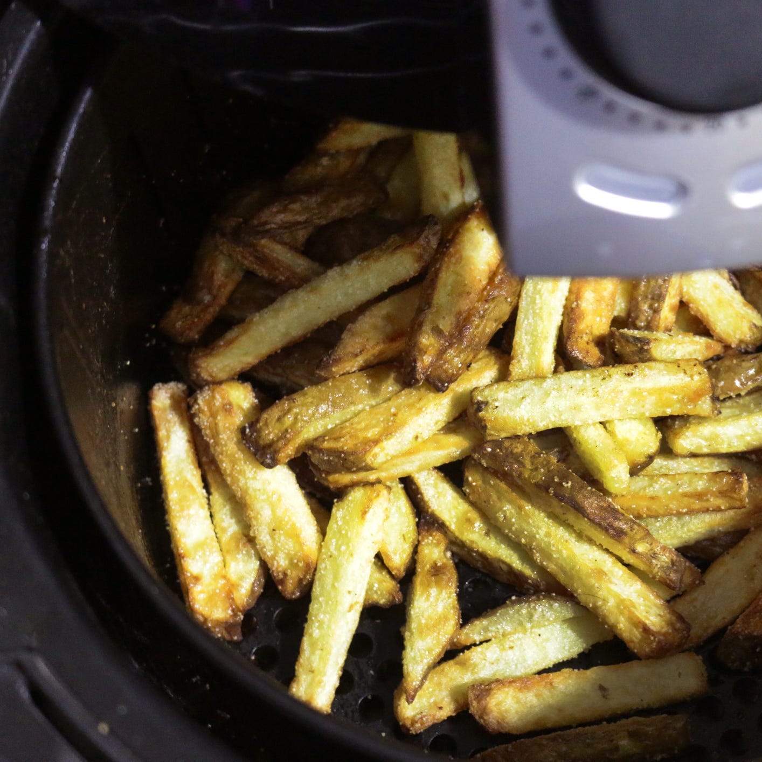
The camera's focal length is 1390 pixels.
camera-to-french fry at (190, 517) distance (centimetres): 33
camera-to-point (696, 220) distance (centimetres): 24
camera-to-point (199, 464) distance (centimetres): 35
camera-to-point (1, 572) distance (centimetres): 30
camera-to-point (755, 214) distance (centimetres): 24
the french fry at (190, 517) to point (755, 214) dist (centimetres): 16
